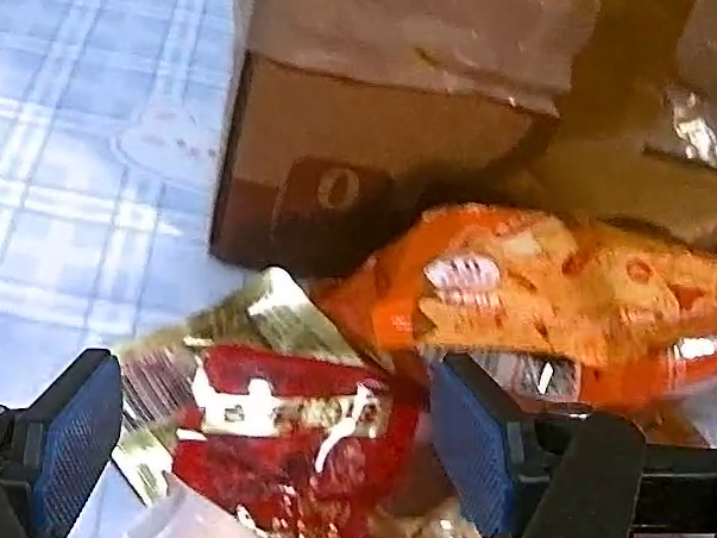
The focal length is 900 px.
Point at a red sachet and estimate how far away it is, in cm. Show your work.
Pixel: (301, 446)
Opposite edges: (174, 451), (392, 489)
Span in the image = √((392 − 174)² + (489 − 451)²) = 221 px
Actual span ≈ 6.2 cm
Depth = focal length × actual span ÷ span in the image = 900 × 6.2 ÷ 221 = 25.2 cm
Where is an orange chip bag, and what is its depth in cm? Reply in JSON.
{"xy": [658, 318], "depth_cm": 20.1}
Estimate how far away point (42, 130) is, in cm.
35.5
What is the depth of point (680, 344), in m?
0.197
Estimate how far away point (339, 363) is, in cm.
25.9
